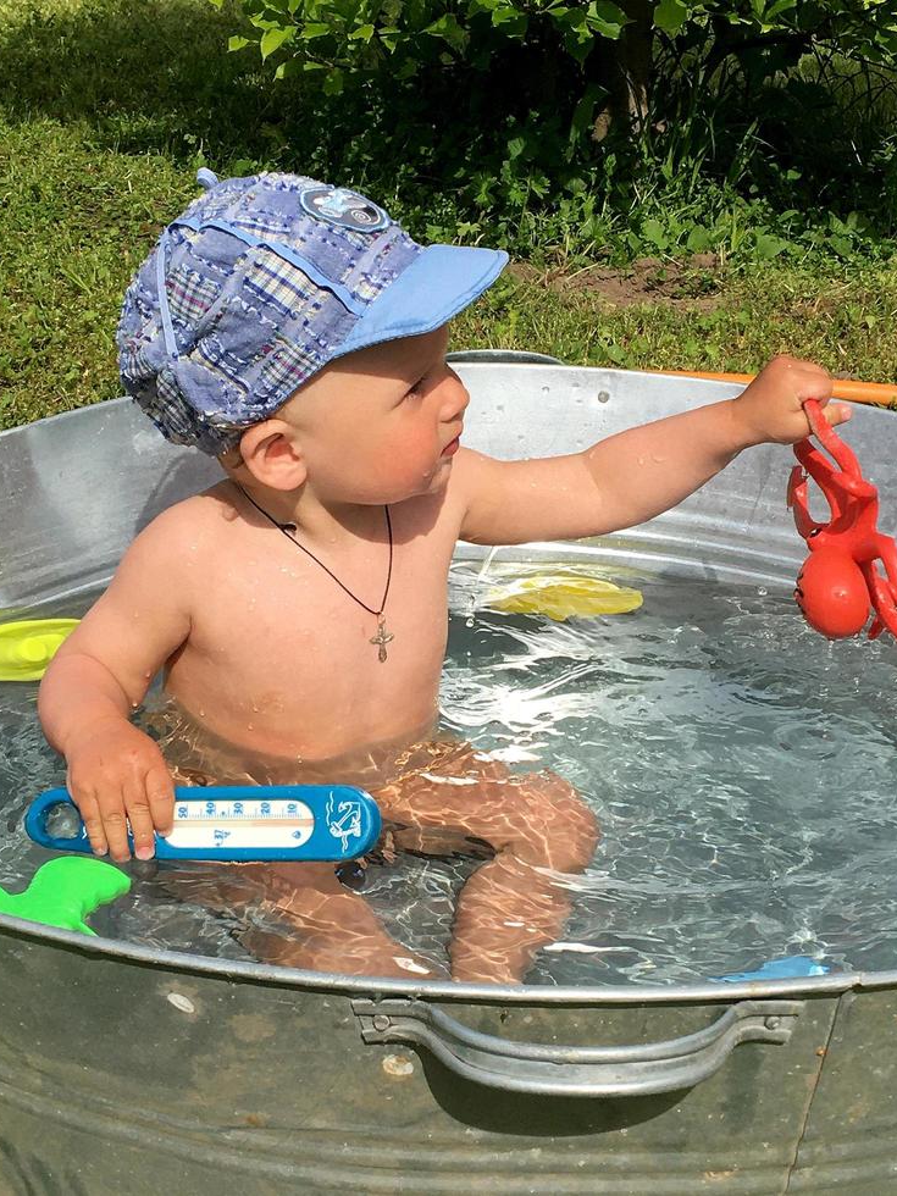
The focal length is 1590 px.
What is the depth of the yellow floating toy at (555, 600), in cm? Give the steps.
Endpoints: (491, 595), (643, 602)
Actual span ≈ 22.2 cm
Apparent span = √((643 - 491)² + (602 - 595)²) = 152 px
Distance from the camera = focal length · actual span / apparent span = 1590 · 22.2 / 152 = 232.2 cm
